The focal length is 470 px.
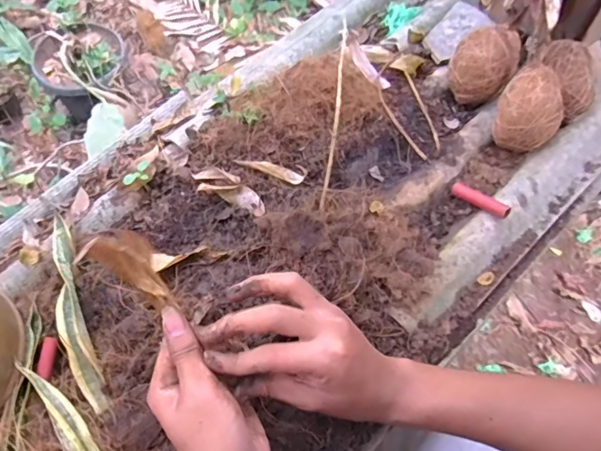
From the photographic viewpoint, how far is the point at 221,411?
0.899 feet

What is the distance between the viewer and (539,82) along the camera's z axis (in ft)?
1.544

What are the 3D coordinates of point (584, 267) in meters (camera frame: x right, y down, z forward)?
(0.715, 0.114, 1.222)

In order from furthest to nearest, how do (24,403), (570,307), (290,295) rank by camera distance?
(570,307) > (24,403) > (290,295)

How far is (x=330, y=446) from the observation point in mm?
359

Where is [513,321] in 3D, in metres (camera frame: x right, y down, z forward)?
(0.519, 0.241, 1.159)

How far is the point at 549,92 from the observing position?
47.1 centimetres

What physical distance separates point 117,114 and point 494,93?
4.249 ft

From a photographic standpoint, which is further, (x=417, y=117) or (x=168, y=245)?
(x=417, y=117)

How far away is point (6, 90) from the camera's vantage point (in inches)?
73.81

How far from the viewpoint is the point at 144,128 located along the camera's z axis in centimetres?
55.3

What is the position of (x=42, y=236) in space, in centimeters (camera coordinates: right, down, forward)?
(-27.5, 1.3, 49.3)

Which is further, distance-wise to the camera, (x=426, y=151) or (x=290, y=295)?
(x=426, y=151)

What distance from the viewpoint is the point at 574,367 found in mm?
1080

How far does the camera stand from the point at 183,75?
2018mm

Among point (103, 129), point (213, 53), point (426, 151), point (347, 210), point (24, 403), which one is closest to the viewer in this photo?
point (24, 403)

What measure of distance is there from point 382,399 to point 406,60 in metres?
0.378

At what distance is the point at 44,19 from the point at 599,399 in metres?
2.452

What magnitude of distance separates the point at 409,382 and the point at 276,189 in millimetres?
231

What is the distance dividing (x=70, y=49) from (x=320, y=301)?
1.708 m

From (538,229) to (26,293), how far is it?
1.672 ft

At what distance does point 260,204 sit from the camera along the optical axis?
48.5 centimetres

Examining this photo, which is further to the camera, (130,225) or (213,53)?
(213,53)
